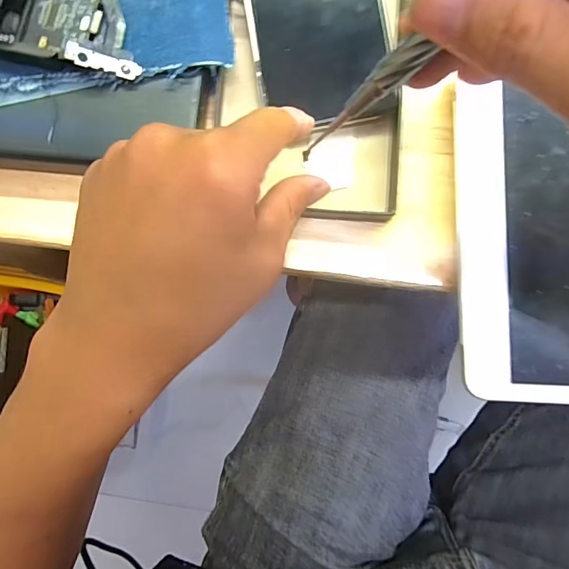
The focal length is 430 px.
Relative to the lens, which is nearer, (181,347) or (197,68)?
(181,347)

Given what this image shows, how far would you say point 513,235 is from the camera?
0.221m

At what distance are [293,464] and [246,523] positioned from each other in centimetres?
6.7

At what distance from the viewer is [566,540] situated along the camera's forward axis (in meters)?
0.397

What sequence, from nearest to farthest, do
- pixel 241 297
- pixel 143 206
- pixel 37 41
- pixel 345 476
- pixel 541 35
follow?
pixel 541 35
pixel 143 206
pixel 241 297
pixel 37 41
pixel 345 476

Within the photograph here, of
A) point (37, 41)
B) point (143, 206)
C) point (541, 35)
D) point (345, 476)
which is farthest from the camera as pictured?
point (345, 476)

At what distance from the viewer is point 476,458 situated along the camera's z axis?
457 millimetres

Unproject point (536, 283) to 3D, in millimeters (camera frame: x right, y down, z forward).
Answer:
(118, -2, 219)

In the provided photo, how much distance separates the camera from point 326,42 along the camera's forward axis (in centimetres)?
22.1

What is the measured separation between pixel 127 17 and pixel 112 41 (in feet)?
0.054

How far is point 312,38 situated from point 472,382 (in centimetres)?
18.9

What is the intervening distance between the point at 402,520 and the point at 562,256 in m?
0.262

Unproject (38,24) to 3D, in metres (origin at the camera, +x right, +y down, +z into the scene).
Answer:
(-0.127, -0.134, 0.203)

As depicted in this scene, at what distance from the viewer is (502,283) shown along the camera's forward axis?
220mm

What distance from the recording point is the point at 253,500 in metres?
0.359

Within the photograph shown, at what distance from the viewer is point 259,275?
16.6 centimetres

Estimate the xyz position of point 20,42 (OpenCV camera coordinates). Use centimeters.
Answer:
(-13.4, -12.3, 20.0)

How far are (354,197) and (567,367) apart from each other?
0.127 m

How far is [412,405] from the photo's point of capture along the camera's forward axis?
352 millimetres

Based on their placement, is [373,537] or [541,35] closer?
[541,35]

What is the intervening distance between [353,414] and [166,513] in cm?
54.5

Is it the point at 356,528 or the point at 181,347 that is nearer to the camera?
the point at 181,347

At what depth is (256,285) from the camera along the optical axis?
167 mm
